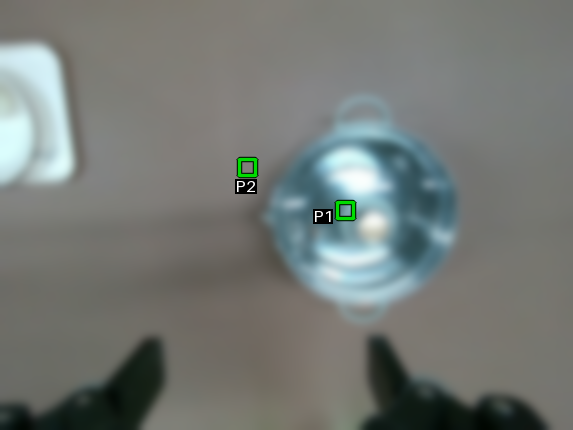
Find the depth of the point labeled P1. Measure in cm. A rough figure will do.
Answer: 43 centimeters
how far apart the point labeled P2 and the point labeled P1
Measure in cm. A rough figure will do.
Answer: 22 centimeters
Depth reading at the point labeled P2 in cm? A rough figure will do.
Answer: 58 centimeters
